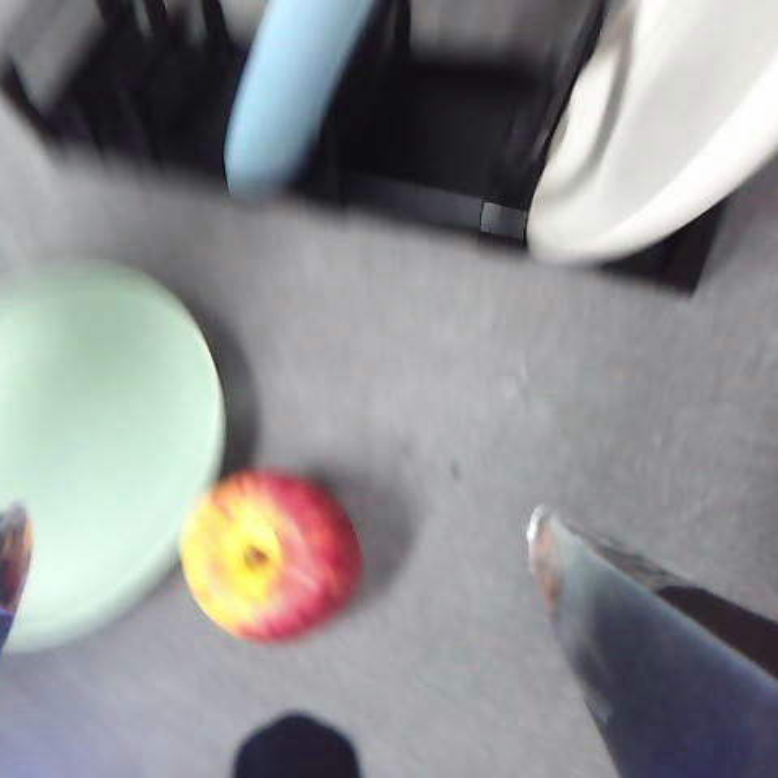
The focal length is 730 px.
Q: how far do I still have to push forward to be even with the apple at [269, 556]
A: 12.4 cm
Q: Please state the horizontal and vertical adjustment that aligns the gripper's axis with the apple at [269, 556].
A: 0.6 cm left; 9.1 cm down
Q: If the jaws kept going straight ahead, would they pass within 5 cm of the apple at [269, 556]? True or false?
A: false
